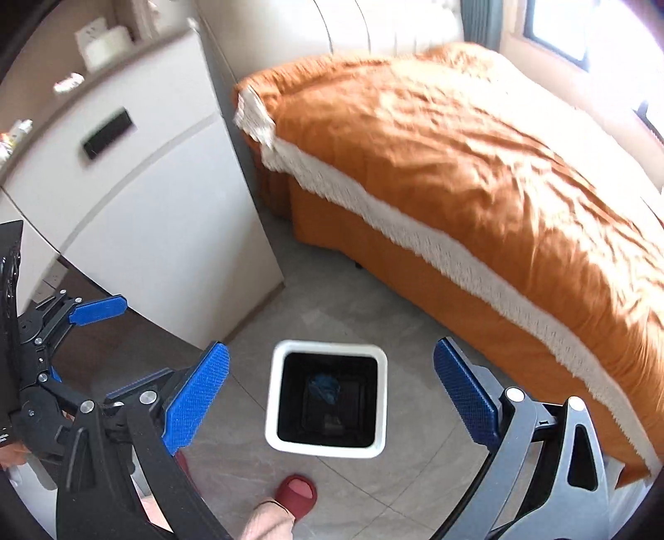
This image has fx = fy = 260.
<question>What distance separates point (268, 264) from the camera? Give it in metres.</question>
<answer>The camera is 0.658 m from point (268, 264).</answer>
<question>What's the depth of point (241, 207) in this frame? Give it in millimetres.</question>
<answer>Depth: 472 mm.</answer>
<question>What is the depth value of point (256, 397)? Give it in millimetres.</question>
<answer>About 668 mm from the camera.</answer>
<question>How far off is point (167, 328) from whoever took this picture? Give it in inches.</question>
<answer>Around 18.4 in.</answer>
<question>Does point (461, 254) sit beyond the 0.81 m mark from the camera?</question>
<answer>No</answer>
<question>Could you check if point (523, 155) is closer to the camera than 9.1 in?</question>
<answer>No</answer>
